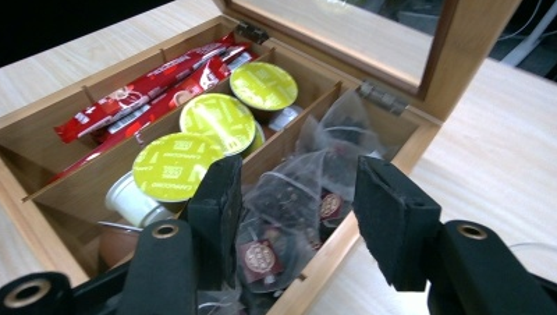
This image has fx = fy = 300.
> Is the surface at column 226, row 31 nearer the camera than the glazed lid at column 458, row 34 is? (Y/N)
N
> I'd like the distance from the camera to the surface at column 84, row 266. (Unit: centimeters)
The camera is 15.2 cm from the surface at column 84, row 266.
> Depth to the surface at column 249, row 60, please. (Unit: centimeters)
It's about 26.3 cm away.
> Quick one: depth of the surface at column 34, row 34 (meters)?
Close to 0.668 m.
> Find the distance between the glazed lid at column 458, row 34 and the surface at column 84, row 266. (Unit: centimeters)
Roughly 20.6 cm in a straight line.
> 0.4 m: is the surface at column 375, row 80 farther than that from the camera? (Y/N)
N
